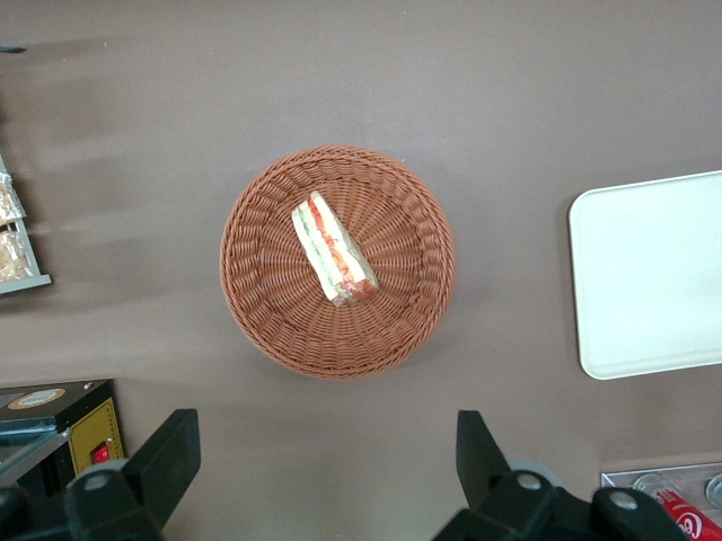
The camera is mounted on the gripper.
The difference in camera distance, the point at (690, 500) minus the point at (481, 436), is 52 centimeters.
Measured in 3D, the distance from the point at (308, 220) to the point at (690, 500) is 69 centimeters.
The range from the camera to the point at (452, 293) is 60 centimeters.
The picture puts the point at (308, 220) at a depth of 53 centimeters.
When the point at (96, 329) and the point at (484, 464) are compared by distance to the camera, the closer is the point at (484, 464).
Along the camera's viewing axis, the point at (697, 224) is 58 centimeters out.
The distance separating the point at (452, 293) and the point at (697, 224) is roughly 34 centimeters.
